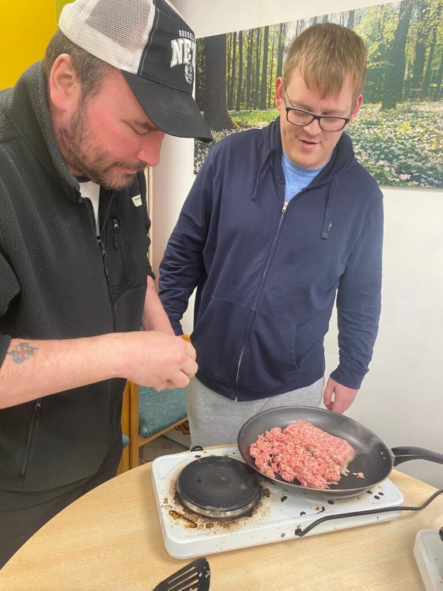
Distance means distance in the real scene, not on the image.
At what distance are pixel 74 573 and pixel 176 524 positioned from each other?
20 centimetres

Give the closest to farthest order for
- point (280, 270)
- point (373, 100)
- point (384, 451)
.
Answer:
point (384, 451)
point (280, 270)
point (373, 100)

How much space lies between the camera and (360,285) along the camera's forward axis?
1.44 meters

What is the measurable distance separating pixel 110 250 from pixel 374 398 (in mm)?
1571

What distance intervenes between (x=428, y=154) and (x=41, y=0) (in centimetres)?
185

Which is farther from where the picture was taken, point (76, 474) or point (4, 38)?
point (4, 38)

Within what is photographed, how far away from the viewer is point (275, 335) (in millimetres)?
1325

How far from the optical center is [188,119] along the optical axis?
2.77 feet

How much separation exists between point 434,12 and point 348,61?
820mm

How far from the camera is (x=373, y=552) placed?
855 millimetres

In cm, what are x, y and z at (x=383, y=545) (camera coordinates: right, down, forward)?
(33, 51, 87)

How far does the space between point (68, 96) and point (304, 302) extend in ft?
2.81

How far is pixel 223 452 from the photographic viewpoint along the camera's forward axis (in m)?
1.06

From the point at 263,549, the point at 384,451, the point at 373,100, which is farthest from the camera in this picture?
the point at 373,100

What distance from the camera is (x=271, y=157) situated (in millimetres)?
1343

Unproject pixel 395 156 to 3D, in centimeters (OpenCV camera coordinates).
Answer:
(75, -60, 182)

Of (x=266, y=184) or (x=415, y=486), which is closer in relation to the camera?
(x=415, y=486)

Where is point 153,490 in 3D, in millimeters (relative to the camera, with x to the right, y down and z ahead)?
(-157, 449, 975)

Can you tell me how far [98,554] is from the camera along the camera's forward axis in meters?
0.81

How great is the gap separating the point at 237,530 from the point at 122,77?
0.88m

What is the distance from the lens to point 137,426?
2.07 metres

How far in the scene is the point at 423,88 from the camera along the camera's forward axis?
5.53ft

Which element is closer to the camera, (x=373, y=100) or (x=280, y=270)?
(x=280, y=270)
